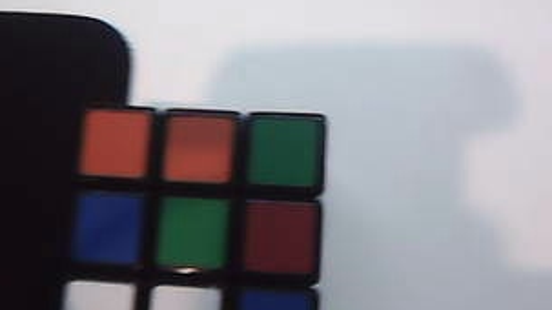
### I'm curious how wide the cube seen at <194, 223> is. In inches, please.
0.6 inches

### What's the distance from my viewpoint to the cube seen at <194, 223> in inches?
7.4 inches

